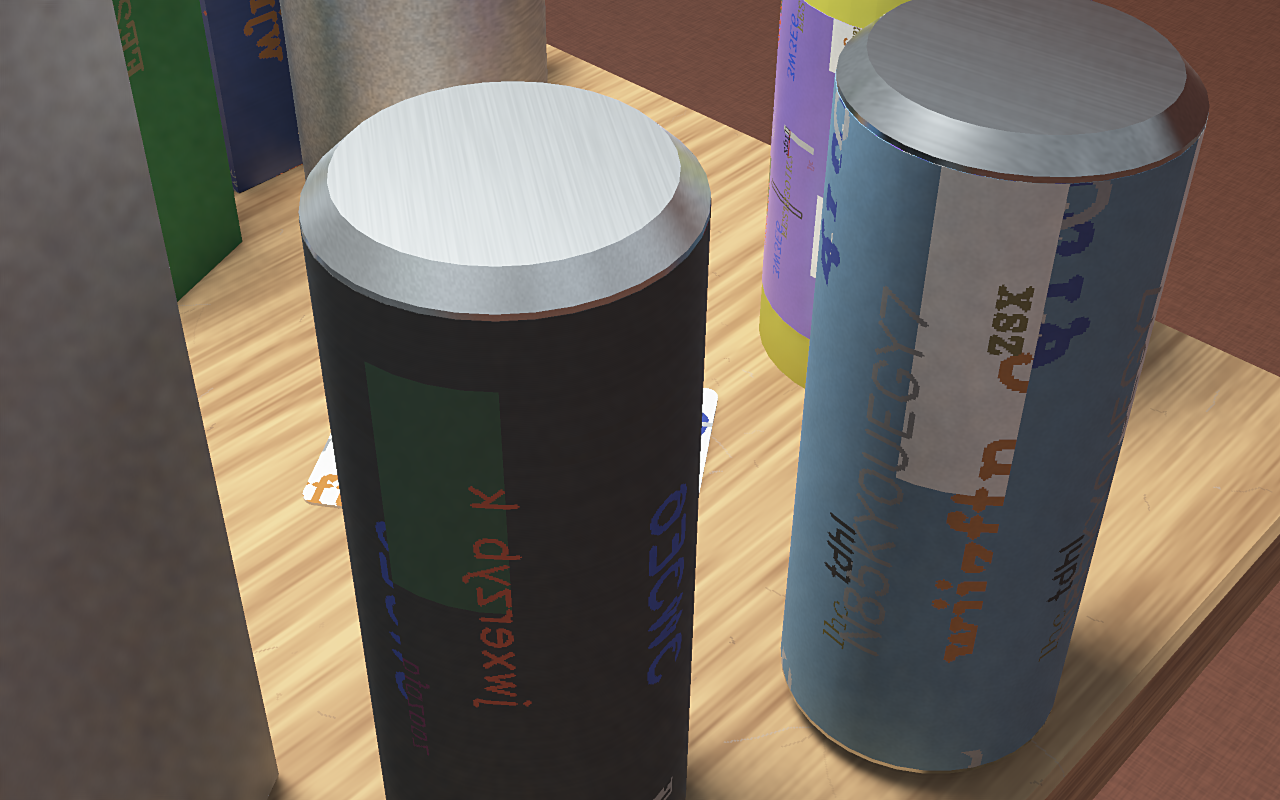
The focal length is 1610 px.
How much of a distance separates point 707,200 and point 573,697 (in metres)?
0.076

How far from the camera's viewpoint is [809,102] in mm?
340

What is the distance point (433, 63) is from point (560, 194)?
8.05 inches

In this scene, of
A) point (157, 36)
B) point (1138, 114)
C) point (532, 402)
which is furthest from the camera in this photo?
point (157, 36)

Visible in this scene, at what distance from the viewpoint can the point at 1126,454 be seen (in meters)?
0.366

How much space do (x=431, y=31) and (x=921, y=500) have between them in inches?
7.69

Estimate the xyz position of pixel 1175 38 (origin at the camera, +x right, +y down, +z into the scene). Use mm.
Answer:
(648, -438, 1943)

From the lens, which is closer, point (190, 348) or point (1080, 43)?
point (1080, 43)

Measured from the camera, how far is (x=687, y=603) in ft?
0.799

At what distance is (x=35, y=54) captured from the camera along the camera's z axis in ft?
0.600

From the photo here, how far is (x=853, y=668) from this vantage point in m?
0.282

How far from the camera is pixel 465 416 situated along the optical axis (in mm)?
197

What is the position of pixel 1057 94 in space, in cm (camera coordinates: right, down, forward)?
(5.7, -4.2, 22.1)

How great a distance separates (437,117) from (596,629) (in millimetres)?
74

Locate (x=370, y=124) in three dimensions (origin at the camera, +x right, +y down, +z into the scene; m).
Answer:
(-0.036, -0.037, 0.213)

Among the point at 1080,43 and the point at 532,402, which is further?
the point at 1080,43

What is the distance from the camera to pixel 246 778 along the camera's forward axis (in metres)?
0.279

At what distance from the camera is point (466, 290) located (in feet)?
0.615

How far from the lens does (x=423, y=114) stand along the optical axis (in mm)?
215

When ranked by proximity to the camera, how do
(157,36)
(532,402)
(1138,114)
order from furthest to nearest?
(157,36) → (1138,114) → (532,402)

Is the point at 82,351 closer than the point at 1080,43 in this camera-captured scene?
Yes

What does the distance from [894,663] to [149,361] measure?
0.439 feet

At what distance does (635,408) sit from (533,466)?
1.5 centimetres
